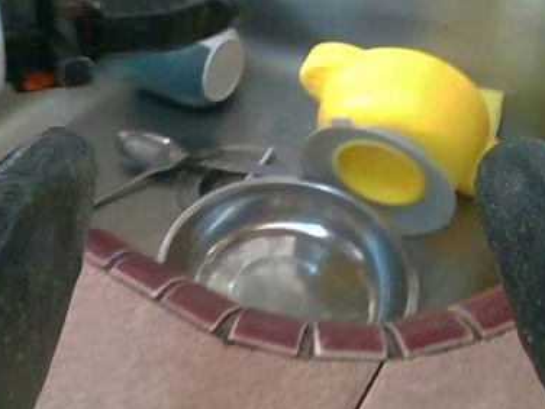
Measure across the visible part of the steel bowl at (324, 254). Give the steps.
Physical size ~ 13.7 cm
Edges: (177, 219), (412, 275)
Apparent size = sqrt((412 - 177)**2 + (275 - 219)**2) = 242 px
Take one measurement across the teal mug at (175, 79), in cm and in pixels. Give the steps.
Physical size ~ 9.3 cm
Edges: (139, 89), (244, 62)
Apparent size = sqrt((244 - 139)**2 + (89 - 62)**2) = 108 px
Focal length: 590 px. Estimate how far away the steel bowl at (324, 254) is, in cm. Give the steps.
Depth = focal length * physical size / apparent size = 590 * 13.7 / 242 = 33.4 cm
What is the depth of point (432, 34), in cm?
42.4
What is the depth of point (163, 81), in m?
0.47
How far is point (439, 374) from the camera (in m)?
0.14
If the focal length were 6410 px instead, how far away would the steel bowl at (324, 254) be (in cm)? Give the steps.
Depth = focal length * physical size / apparent size = 6410 * 13.7 / 242 = 362.9 cm
